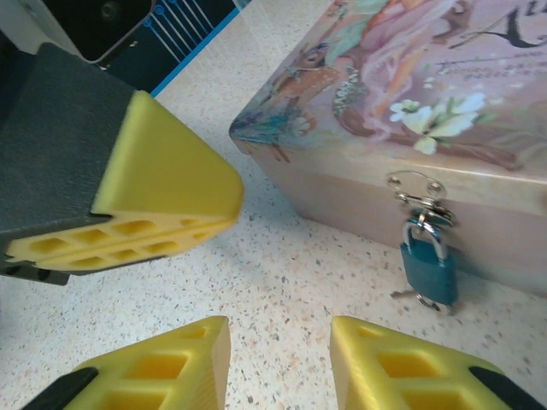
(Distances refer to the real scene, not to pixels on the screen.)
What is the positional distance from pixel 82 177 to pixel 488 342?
171 millimetres

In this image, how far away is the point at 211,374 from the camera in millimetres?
72

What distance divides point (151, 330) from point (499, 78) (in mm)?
271

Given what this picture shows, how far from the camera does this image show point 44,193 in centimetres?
7.5

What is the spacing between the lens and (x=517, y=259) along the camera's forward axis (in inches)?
5.33

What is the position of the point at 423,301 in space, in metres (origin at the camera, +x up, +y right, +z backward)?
(-0.048, 0.077, -0.172)

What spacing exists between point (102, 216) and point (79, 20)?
0.303ft

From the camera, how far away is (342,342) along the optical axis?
7.9 centimetres

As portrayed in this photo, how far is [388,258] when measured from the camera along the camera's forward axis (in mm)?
197

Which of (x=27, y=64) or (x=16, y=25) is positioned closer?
(x=27, y=64)

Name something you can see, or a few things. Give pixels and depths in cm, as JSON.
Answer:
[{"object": "pink tin", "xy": [411, 85], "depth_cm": 14.6}, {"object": "clasp", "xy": [416, 189], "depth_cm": 12.8}, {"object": "padlock", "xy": [430, 269], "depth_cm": 14.3}]

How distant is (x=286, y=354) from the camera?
0.637ft

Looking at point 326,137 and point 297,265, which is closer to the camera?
point 326,137

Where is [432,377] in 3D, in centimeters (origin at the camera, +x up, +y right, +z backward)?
(-3.1, 2.9, -6.1)

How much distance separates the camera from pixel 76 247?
3.54 inches

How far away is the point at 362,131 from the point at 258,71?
1.154ft

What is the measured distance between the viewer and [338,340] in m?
0.084

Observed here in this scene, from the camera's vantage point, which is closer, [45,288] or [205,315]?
[205,315]
